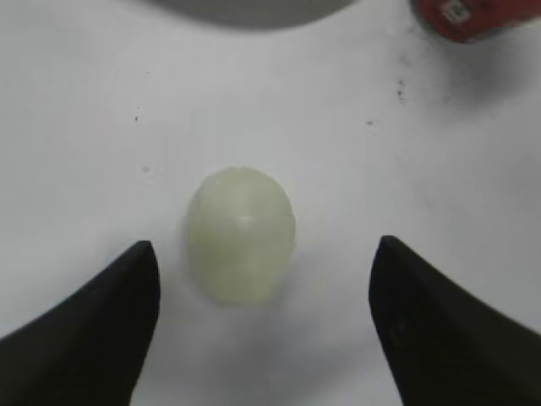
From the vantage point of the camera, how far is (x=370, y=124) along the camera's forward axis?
0.583 feet

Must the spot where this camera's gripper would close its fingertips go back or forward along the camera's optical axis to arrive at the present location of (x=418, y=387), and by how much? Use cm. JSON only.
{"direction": "back", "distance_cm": 2.7}

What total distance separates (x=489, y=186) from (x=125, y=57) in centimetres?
16.4

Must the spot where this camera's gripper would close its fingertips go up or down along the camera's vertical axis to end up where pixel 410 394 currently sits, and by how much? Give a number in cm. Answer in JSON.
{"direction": "down", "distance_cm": 2.3}

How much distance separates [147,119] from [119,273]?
0.084 m

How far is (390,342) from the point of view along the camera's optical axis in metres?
0.108

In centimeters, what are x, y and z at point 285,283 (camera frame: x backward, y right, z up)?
(-18.0, 0.6, -4.2)

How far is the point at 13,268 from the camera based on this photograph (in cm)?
16.3

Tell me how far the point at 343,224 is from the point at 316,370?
2.60 inches

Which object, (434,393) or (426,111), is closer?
(434,393)

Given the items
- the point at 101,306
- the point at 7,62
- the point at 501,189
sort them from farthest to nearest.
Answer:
1. the point at 501,189
2. the point at 7,62
3. the point at 101,306

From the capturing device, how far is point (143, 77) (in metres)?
0.163

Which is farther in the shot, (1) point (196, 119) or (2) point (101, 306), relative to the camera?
(1) point (196, 119)

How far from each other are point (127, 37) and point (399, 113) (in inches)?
4.53

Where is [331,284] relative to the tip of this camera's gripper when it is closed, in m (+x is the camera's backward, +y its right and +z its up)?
(-0.061, 0.027, -0.017)

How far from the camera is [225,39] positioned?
166 mm

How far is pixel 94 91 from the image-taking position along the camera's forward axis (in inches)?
6.35

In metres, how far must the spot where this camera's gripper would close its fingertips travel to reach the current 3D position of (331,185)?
0.068

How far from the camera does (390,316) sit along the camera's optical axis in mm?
108

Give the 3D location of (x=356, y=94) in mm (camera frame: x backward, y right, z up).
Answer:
(-176, 35, 39)

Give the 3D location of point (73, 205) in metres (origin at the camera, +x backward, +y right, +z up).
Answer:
(-0.164, -0.078, -0.007)

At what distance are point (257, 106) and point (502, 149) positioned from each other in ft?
0.363

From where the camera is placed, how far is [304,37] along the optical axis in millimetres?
171

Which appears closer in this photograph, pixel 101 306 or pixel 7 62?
pixel 101 306

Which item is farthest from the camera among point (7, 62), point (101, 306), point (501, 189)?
point (501, 189)

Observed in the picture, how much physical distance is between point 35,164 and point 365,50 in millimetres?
140

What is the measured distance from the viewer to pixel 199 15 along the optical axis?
0.534ft
